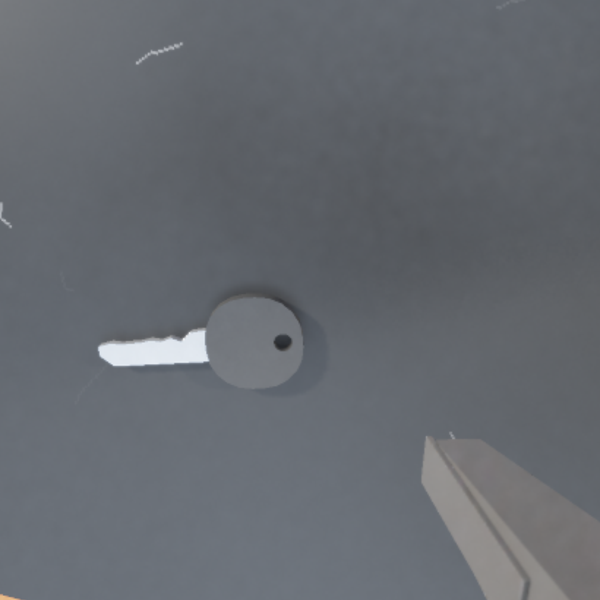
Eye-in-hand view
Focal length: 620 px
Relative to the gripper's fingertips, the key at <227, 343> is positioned 0.5 cm right, 0.1 cm up and 4.4 cm forward.
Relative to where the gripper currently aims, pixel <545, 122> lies 6.4 cm right and 4.8 cm up.
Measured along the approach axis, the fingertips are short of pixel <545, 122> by 3.8 cm.
